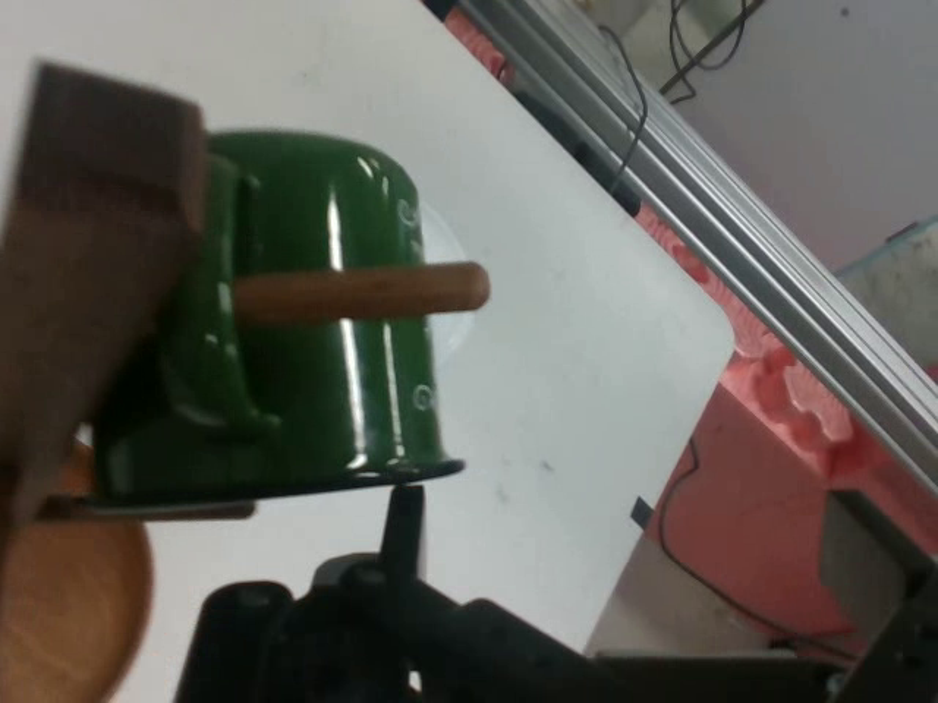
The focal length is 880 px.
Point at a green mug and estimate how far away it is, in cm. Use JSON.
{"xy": [223, 410], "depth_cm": 16.5}
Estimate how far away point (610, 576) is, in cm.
52.7
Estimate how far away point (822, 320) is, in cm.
89.2
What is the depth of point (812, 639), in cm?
128.8
